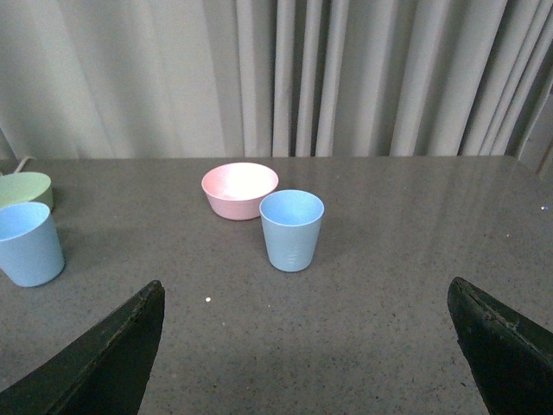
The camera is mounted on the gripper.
The surface at (27, 307) is at a depth of 38.9 centimeters.
The z-distance from the camera to the surface at (289, 50) is 59.8 centimeters.
In camera coordinates, the surface at (361, 218) has a depth of 54.4 centimeters.
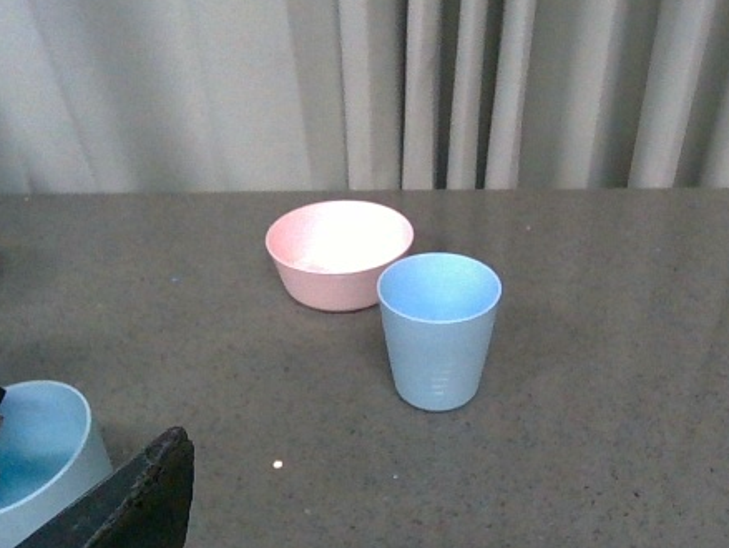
The surface at (553, 163) is at a depth of 72.8 centimeters.
The z-distance from the camera to the surface at (108, 442) is 42.1 centimeters.
In camera coordinates, the surface at (176, 364) has a depth of 48.7 centimeters.
